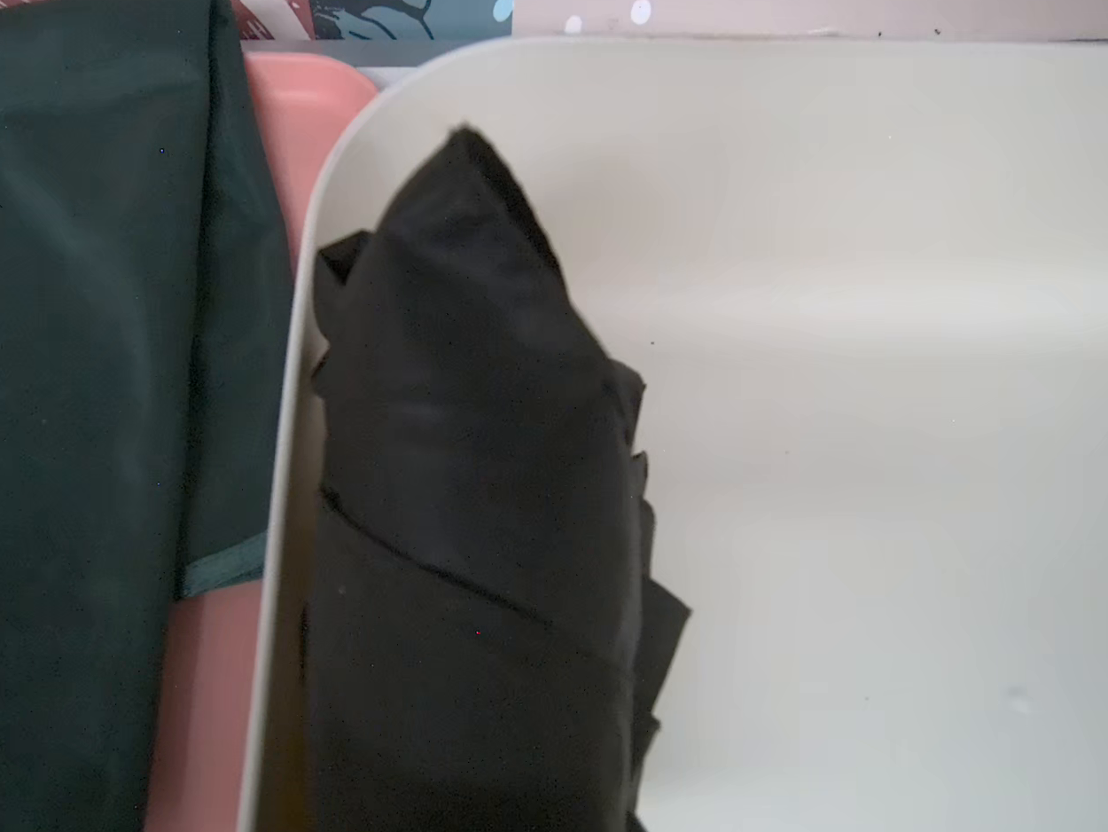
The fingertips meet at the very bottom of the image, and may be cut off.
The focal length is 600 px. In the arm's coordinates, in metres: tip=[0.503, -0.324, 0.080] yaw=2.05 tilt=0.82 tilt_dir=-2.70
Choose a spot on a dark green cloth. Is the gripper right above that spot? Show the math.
Dark green cloth: pixel (11, 451)
Where the gripper would land: (468, 791)
Offset right in the picture ≈ -0.129 m
Offset up in the picture ≈ 0.082 m
Picture right, in the arm's axes = (cos(yaw), sin(yaw)) = (cos(2.05), sin(2.05)) = (-0.461, 0.887)
Picture up, in the arm's axes = (-sin(yaw), cos(yaw)) = (-0.887, -0.461)
Move = offset right · picture right + offset up · picture up = -0.129 · (-0.461, 0.887) + 0.082 · (-0.887, -0.461) = (-0.013, -0.152) m
Target = tip + move = (0.503, -0.324) + (-0.013, -0.152) = (0.490, -0.476) m
Distance to move = √((-0.013)² + (-0.152)²) = 0.153 m
Lined up (within 0.02 m)? 0.153 ≥ 0.02, so no
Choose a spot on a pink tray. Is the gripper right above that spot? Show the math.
Pink tray: pixel (307, 92)
Where the gripper would land: (468, 791)
Offset right in the picture ≈ -0.062 m
Offset up in the picture ≈ 0.219 m
Picture right, in the arm's axes = (cos(yaw), sin(yaw)) = (cos(2.05), sin(2.05)) = (-0.461, 0.887)
Picture up, in the arm's axes = (-sin(yaw), cos(yaw)) = (-0.887, -0.461)
Move = offset right · picture right + offset up · picture up = -0.062 · (-0.461, 0.887) + 0.219 · (-0.887, -0.461) = (-0.166, -0.156) m
Target = tip + move = (0.503, -0.324) + (-0.166, -0.156) = (0.337, -0.480) m
Distance to move = √((-0.166)² + (-0.156)²) = 0.228 m
Lined up (within 0.02 m)? 0.228 ≥ 0.02, so no
